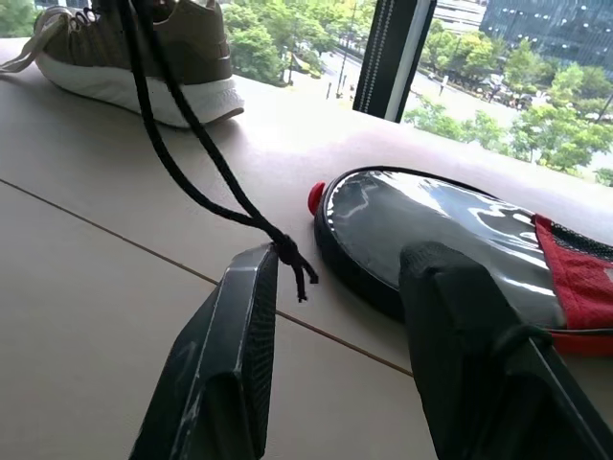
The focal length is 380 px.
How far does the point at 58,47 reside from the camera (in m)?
0.373

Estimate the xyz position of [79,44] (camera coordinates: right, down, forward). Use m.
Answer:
(-0.220, -0.186, 0.364)

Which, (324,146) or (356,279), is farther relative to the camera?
(324,146)

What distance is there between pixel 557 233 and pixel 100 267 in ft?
0.995

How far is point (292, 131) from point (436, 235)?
0.208 meters

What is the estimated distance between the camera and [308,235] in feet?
0.794

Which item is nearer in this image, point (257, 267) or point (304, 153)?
point (257, 267)

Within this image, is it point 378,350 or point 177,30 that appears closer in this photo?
point 378,350

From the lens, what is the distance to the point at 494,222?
27.7 cm

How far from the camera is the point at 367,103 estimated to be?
65.7cm

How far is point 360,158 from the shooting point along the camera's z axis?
365 mm

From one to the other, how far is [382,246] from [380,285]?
0.105 feet

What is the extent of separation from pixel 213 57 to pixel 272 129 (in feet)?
0.289

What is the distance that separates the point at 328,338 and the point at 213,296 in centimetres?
10.9

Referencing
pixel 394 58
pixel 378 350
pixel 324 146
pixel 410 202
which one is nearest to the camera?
pixel 378 350

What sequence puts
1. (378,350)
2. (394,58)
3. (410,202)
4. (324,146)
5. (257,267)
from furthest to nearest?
(394,58), (324,146), (410,202), (378,350), (257,267)

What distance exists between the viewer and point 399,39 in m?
0.612

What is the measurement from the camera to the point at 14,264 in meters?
0.183

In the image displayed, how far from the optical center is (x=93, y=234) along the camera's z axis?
0.209m

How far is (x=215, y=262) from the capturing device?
20.4 cm

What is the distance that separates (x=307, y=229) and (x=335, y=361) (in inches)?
4.10

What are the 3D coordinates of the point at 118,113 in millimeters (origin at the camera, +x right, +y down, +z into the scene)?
(-178, -115, 358)

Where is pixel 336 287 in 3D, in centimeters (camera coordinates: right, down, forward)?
(1.8, 2.9, 20.3)
